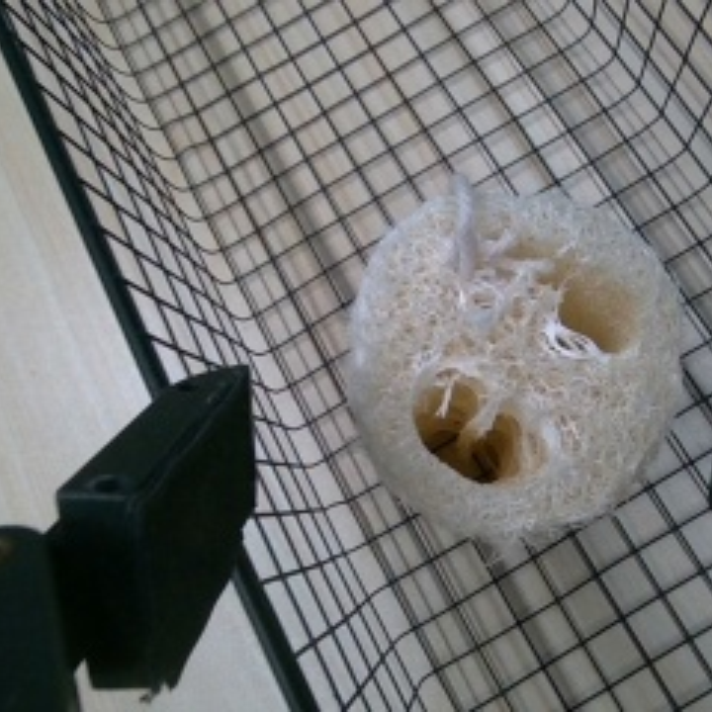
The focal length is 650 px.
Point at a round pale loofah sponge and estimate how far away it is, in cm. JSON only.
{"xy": [514, 393], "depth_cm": 11.4}
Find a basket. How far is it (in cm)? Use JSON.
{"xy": [256, 126], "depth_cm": 22.2}
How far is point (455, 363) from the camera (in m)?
0.11
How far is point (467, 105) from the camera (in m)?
0.21
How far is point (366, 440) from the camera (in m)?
0.11
